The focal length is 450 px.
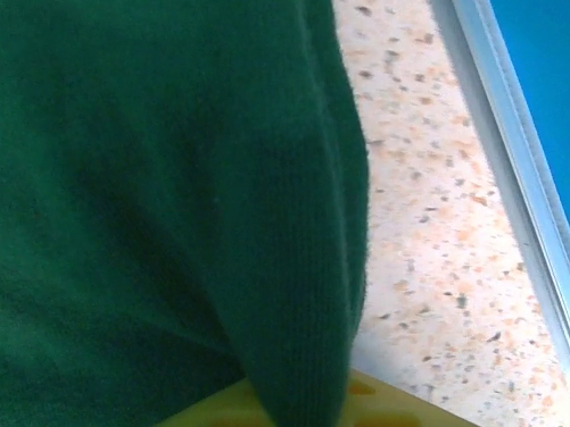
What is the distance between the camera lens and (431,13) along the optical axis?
13.5 cm

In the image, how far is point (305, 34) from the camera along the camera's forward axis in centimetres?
11.3

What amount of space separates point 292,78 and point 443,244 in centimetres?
6.8

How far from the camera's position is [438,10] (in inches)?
5.48

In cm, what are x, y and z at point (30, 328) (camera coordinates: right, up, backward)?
(-5.6, -2.5, -9.9)

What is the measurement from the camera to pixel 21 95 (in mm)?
100

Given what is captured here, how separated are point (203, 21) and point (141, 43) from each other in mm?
15

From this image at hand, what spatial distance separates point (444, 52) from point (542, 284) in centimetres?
8.2

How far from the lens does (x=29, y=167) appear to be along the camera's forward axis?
10.0 cm

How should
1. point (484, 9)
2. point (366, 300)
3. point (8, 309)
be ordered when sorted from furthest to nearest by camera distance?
point (484, 9) → point (366, 300) → point (8, 309)

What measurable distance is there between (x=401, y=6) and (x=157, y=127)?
0.268ft

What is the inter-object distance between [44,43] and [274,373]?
0.283 ft

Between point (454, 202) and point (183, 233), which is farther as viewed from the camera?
point (454, 202)

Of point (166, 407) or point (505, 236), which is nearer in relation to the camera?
point (166, 407)

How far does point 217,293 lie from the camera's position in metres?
0.092

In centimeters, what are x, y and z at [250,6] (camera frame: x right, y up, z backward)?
(-0.8, 4.8, -10.4)

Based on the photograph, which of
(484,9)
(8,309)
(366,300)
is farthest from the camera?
(484,9)

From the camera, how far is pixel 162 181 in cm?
10.1

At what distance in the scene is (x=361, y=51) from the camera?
128mm

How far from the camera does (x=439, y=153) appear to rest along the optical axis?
132 millimetres

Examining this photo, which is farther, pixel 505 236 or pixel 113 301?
pixel 505 236

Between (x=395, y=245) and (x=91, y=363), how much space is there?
0.275 ft

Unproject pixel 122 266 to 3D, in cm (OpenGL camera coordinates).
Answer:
(-3.7, -1.2, -10.2)
